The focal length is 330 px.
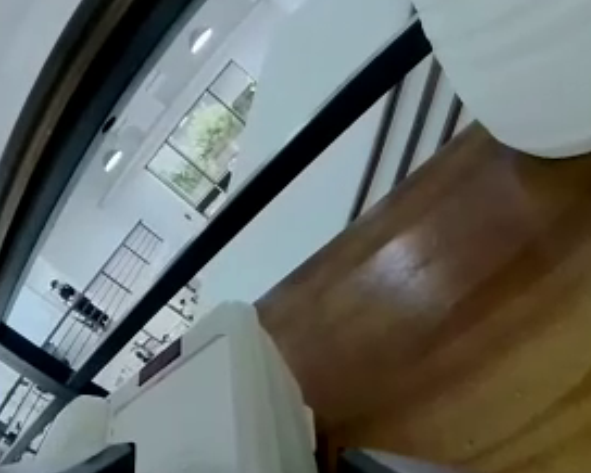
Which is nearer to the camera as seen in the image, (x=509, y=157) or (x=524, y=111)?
(x=524, y=111)

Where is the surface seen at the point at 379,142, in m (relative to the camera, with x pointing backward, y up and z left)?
(-1.710, 0.488, -0.431)

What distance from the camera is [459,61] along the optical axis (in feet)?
0.666

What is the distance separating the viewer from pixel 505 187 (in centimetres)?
21.9

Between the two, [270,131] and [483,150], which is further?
[270,131]

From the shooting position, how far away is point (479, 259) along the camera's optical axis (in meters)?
0.197

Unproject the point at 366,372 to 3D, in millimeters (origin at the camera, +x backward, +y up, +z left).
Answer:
(-198, -85, -47)

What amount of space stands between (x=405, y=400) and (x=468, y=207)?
0.146 metres

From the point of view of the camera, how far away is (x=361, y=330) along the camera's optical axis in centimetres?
22.8

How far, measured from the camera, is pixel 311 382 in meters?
0.225

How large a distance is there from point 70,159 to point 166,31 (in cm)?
19.2

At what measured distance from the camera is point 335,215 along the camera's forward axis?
1773 mm

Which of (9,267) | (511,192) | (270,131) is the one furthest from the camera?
(270,131)

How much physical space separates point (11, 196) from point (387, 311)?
475 millimetres

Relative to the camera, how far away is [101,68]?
1.028 feet

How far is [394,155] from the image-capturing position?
5.682 feet

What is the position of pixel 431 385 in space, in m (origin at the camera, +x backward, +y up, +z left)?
(-0.160, -0.076, -0.074)

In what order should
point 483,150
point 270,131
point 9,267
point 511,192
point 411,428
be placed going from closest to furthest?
point 411,428 → point 511,192 → point 483,150 → point 9,267 → point 270,131

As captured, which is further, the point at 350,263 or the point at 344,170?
the point at 344,170

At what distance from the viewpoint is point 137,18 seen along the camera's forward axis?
29.9 cm

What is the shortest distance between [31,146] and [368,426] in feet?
1.508

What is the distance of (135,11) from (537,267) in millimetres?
404

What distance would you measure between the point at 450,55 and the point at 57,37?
1.248ft
